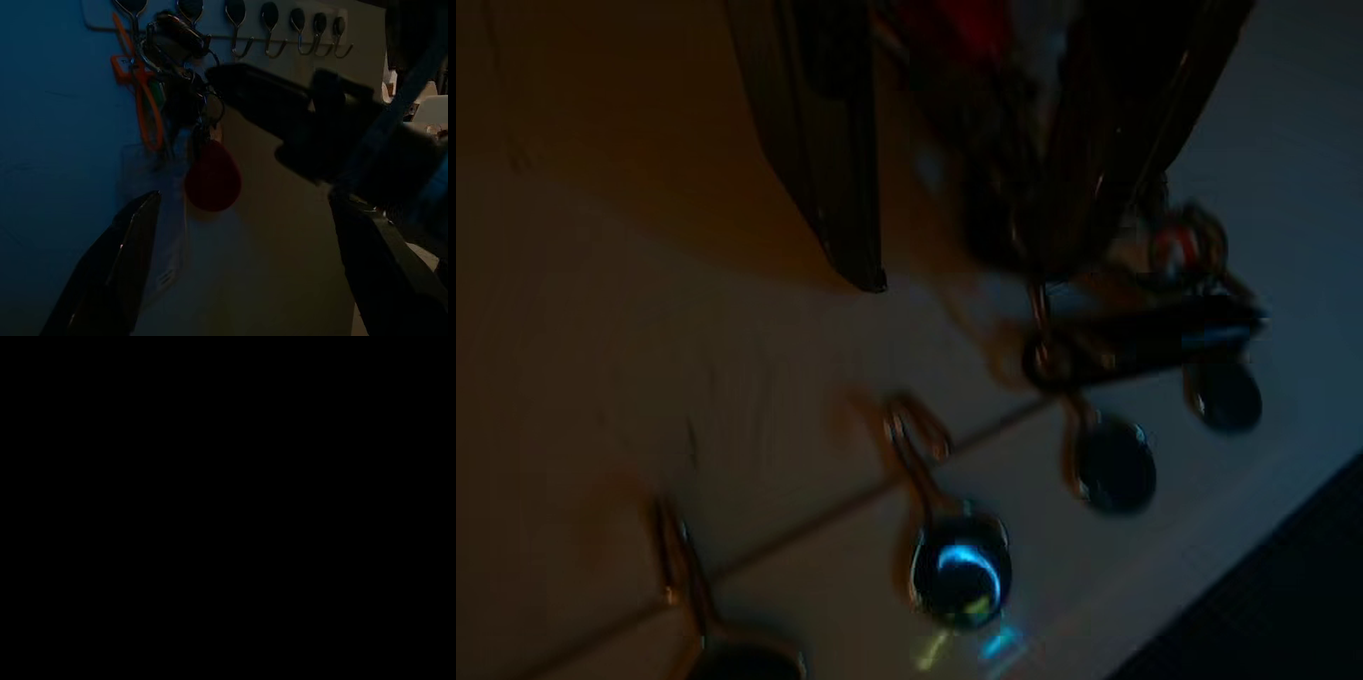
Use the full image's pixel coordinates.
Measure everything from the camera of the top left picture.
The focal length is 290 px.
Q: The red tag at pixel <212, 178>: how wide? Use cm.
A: 3.9 centimeters
